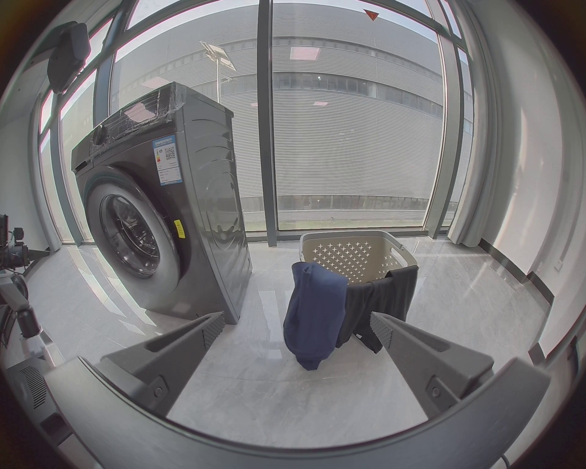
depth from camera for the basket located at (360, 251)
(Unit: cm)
About 65.9 centimeters.
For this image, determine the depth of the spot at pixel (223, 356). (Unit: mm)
About 493 millimeters.
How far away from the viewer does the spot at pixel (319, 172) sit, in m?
About 1.089 meters.
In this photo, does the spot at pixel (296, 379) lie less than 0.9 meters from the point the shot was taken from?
Yep.
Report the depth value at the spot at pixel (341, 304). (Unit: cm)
About 36.5 centimeters.
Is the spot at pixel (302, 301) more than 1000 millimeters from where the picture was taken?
Nope.
